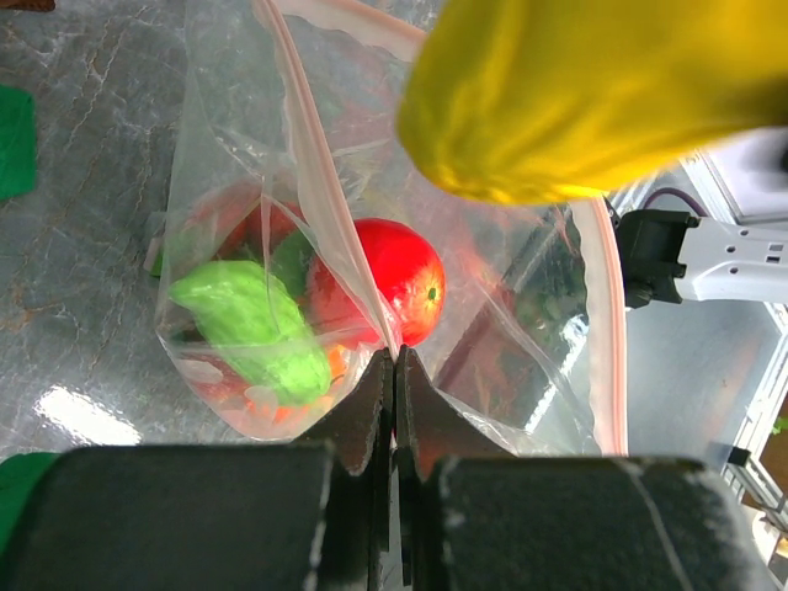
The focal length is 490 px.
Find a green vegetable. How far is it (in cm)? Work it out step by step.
Location: (248, 317)
Edge pixels: (224, 359), (294, 300)
Apparent size = √((294 - 224)² + (359 - 300)²) = 92 px
True size ≈ 4.3 cm
Depth = focal length · true size / apparent size = 490 · 4.3 / 92 = 22.9 cm
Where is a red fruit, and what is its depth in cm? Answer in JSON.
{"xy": [406, 265], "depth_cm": 26.1}
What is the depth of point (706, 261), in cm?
40.3
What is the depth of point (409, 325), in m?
0.265
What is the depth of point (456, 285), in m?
0.491
